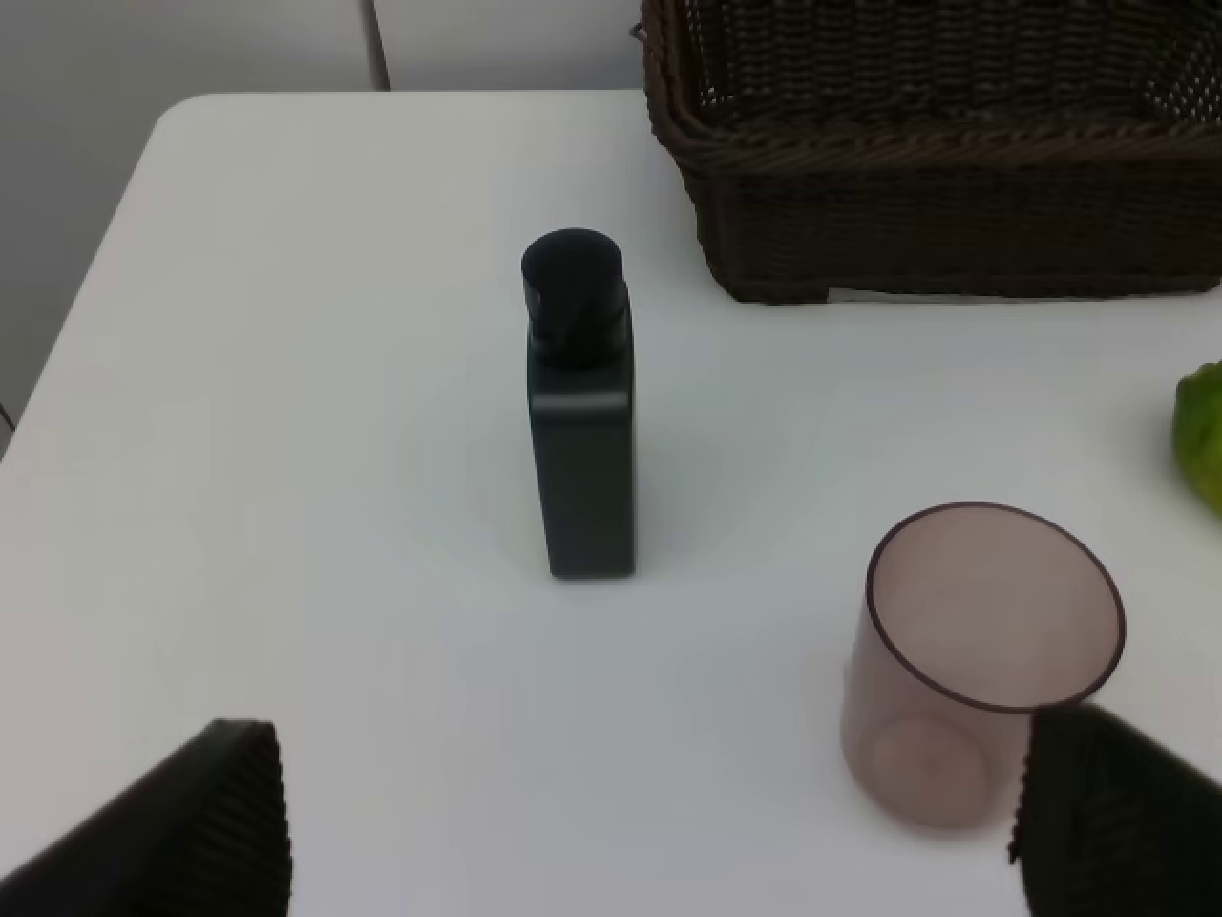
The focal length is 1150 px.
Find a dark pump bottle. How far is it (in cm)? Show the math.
Position in the image: (579, 344)
Edges: (530, 406), (633, 401)
Apparent span = sqrt((633 - 530)^2 + (406 - 401)^2) = 103 px
True span: about 3.2 cm
Depth = focal length * true span / apparent span = 1150 * 3.2 / 103 = 35.7 cm
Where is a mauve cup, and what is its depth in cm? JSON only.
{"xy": [995, 616], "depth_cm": 35.1}
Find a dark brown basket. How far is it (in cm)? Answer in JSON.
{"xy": [986, 148], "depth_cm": 44.3}
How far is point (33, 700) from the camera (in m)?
0.409
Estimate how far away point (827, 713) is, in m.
0.401
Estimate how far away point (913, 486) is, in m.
0.463
